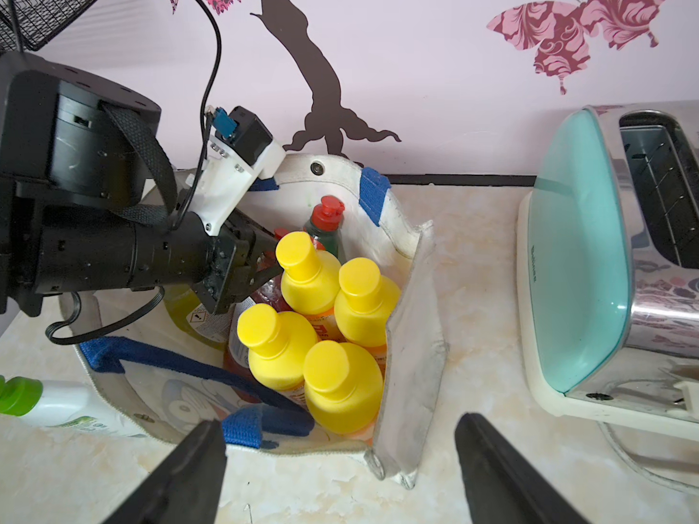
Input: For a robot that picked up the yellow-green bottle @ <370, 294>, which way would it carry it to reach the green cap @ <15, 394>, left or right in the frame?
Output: Left.
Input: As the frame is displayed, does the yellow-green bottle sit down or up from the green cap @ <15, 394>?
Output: Up.
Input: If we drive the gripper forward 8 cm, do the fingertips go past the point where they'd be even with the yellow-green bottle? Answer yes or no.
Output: No.
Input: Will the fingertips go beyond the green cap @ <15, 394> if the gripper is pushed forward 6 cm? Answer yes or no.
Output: No.
